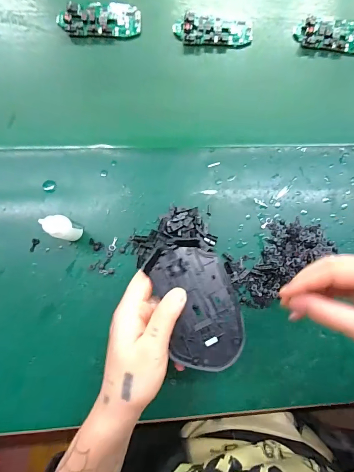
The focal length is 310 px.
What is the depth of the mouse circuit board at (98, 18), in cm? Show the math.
Edge pixels: (56, 18), (141, 21)
Real size ≈ 10.6 cm
Apparent size = √((141 - 56)² + (21 - 18)²) = 85 px
Depth = focal length · real size / apparent size = 310 · 10.6 / 85 = 38.7 cm
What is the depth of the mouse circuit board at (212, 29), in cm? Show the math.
Edge pixels: (172, 27), (252, 32)
Real size ≈ 10.2 cm
Apparent size = √((252 - 172)² + (32 - 27)²) = 80 px
Depth = focal length · real size / apparent size = 310 · 10.2 / 80 = 39.5 cm
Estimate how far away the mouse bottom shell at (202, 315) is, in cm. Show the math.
Edge pixels: (176, 238), (218, 371)
Real size ≈ 12.7 cm
Apparent size = √((218 - 176)² + (371 - 238)²) = 139 px
Depth = focal length · real size / apparent size = 310 · 12.7 / 139 = 28.3 cm
